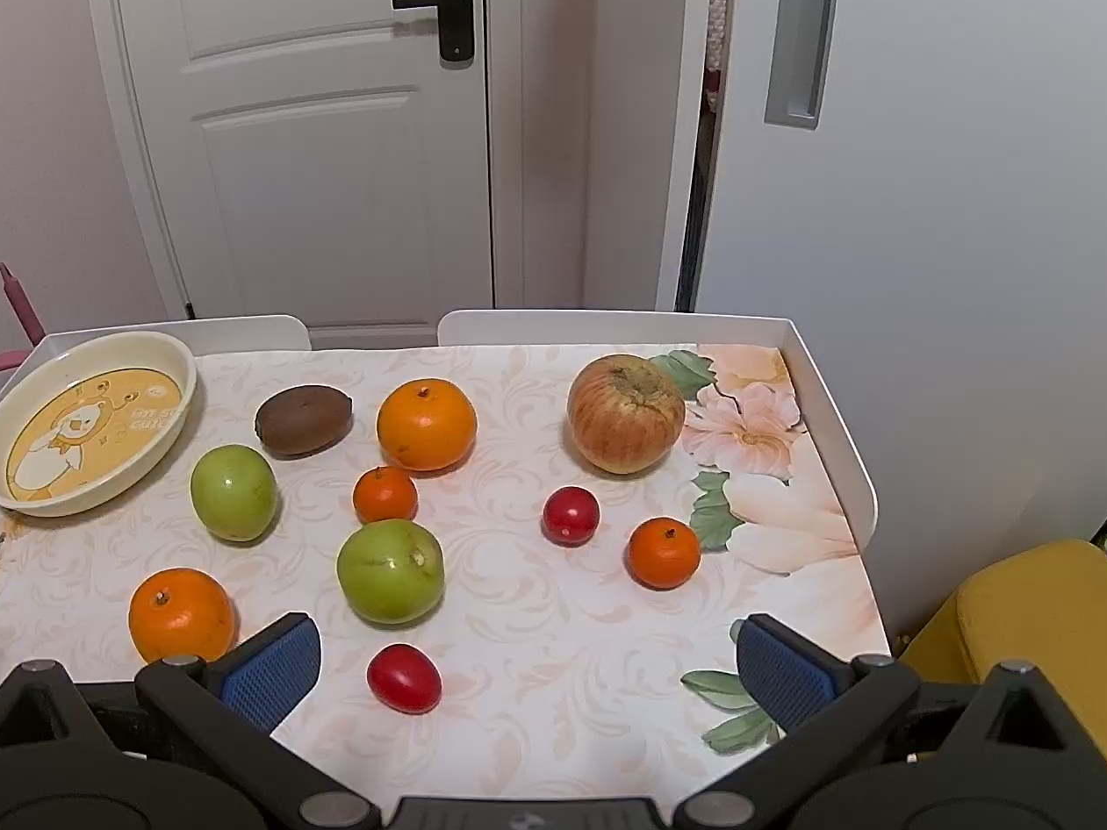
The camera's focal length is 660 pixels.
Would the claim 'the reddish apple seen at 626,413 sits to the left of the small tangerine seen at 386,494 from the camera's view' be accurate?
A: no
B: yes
A
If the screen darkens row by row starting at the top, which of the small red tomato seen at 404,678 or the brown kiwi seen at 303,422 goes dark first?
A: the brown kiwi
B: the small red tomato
A
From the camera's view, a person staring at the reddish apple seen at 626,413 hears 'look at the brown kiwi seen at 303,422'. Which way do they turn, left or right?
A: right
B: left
B
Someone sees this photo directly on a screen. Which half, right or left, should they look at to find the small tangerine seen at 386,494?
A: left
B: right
A
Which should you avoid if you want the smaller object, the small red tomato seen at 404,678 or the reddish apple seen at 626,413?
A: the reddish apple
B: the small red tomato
A
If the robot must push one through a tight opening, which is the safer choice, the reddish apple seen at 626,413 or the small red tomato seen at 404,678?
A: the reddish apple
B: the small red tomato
B
